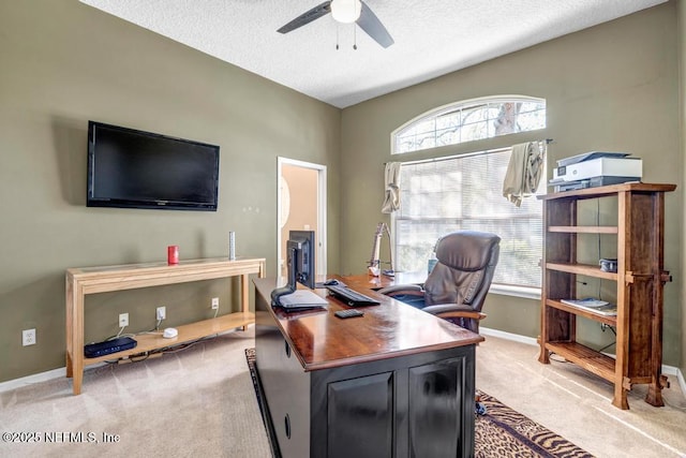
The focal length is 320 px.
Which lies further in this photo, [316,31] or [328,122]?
[328,122]

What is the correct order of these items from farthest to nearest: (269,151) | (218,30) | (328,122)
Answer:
(328,122), (269,151), (218,30)

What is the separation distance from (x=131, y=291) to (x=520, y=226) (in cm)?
396

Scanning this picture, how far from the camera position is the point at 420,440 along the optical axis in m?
1.23

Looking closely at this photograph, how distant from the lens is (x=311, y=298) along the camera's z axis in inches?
71.9

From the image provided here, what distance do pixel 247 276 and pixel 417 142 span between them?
9.22 ft

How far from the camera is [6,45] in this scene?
2344 mm

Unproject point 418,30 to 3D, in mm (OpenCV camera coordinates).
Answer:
(715, -1877, 3002)

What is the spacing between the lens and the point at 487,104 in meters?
3.66

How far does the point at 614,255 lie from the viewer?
2.82 meters

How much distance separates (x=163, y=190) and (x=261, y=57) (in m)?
1.79

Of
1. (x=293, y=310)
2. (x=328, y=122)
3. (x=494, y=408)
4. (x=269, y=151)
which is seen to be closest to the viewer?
(x=293, y=310)

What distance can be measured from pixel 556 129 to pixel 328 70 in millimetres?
2564

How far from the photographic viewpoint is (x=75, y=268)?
8.48ft

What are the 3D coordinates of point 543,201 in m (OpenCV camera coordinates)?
(1.85, -0.26, 2.92)

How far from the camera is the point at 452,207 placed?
12.8 ft

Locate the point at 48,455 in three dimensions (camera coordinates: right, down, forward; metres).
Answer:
(-1.59, 1.22, 1.71)

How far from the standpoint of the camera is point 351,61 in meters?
3.61

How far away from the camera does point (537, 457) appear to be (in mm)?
1700

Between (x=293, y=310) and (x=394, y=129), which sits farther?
(x=394, y=129)

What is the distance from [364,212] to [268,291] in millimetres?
2909

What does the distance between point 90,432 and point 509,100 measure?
454 cm
